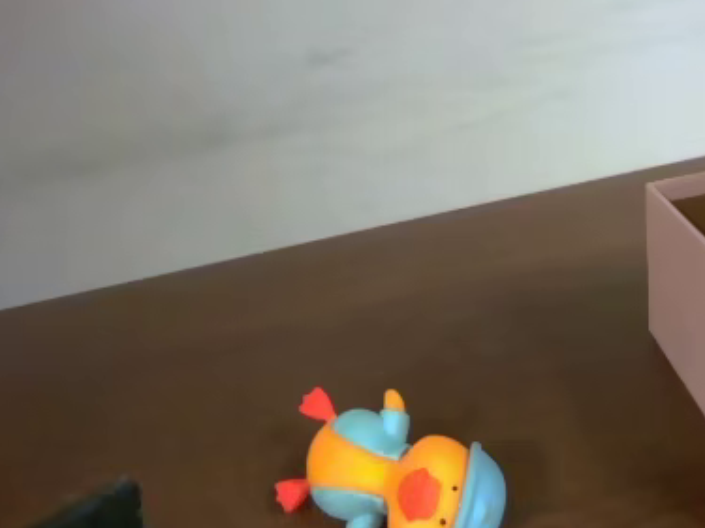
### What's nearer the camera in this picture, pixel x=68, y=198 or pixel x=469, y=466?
Looks like pixel x=469, y=466.

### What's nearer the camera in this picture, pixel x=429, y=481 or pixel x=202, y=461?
Looks like pixel x=429, y=481.

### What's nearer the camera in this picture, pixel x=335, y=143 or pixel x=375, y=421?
Looks like pixel x=375, y=421.

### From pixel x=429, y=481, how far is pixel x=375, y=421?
Best guess: 4.3 centimeters.

